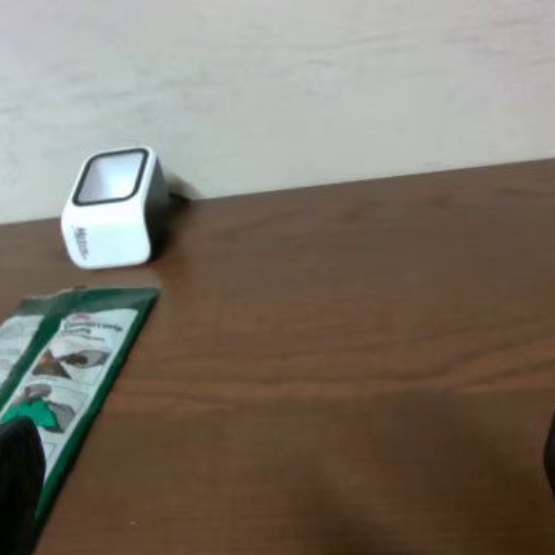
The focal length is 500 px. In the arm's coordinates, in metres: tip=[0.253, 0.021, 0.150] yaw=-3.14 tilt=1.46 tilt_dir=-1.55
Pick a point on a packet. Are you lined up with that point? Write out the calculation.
Packet: at (40, 372)
Going straight down, the gripper lands: below the picture
Gap right in the picture: about -0.205 m
Gap up in the picture: about 0.207 m
Picture right, in the arm's axes = (cos(yaw), sin(yaw)) = (cos(-3.14), sin(-3.14)) = (-1.000, -0.002)
Picture up, in the arm's axes = (-sin(yaw), cos(yaw)) = (0.002, -1.000)
Move = gap right * picture right + gap up * picture up = -0.205 * (-1.000, -0.002) + 0.207 * (0.002, -1.000) = (0.205, -0.207) m
Goal = tip + move = (0.253, 0.021) + (0.205, -0.207) = (0.458, -0.186) m
Distance to move = sqrt(0.205^2 + (-0.207)^2) = 0.291 m
Lined up (within 0.02 m)? 0.291 >= 0.02, so no
